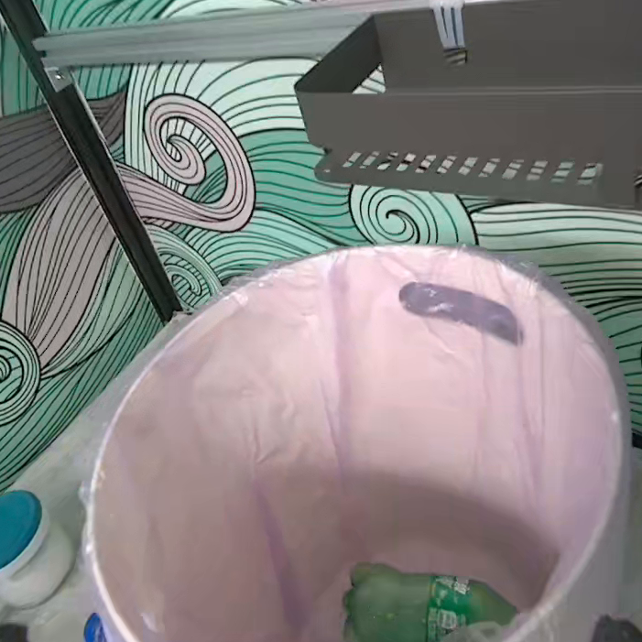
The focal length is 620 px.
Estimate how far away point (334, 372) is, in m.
0.46
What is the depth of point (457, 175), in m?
0.36
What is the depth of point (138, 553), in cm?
32.2
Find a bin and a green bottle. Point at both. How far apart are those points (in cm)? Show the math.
Bin: at (383, 409), depth ≈ 47.0 cm
Green bottle: at (401, 607), depth ≈ 47.2 cm
Offset in the image plane ≈ 14.2 cm
Depth offset = 47.2 - 47.0 = 0.2 cm
Distance = sqrt(offset in the image plane^2 + depth offset^2) = sqrt(14.2^2 + 0.2^2) = 14.2 cm
